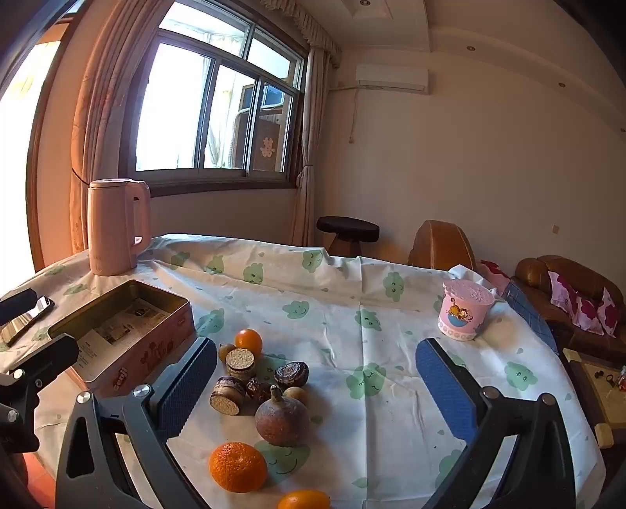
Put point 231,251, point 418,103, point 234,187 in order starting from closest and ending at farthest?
1. point 231,251
2. point 234,187
3. point 418,103

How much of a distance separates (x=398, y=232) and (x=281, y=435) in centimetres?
247.0

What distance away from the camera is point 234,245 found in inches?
20.27

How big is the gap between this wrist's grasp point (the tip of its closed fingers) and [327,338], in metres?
0.221

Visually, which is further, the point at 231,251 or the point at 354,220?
the point at 354,220

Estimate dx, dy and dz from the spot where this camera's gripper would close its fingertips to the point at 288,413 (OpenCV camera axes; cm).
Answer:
(-2.4, 8.2, 4.3)

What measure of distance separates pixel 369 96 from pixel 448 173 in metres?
1.179

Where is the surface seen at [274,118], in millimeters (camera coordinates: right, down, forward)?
(-396, -1453, 1957)

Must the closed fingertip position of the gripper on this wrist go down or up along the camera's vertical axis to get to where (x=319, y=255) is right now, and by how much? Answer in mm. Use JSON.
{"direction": "up", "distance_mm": 67}

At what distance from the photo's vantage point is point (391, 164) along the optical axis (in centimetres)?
223.2

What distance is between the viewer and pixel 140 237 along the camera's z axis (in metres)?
0.470

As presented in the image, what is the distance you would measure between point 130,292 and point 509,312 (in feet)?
2.292

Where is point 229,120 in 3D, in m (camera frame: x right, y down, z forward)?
(-0.662, -1.148, 1.510)

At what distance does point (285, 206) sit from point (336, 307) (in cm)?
204.2

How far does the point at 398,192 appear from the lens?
7.489 ft

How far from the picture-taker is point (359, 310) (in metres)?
0.427

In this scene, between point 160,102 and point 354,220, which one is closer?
point 160,102

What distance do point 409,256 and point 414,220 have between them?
0.392 metres

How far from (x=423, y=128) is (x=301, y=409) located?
2.608m

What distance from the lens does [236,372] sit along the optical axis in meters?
0.231

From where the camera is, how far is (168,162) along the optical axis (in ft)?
3.855

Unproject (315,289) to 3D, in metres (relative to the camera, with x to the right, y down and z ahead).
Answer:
(0.000, 0.037, 0.465)

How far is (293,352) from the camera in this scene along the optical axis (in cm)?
30.3

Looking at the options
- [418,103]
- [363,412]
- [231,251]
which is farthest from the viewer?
[418,103]

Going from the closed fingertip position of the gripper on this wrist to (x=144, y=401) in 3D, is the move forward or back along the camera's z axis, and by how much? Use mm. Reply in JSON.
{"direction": "back", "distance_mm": 76}

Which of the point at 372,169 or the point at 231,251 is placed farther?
the point at 372,169

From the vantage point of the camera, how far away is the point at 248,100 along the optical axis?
5.181 ft
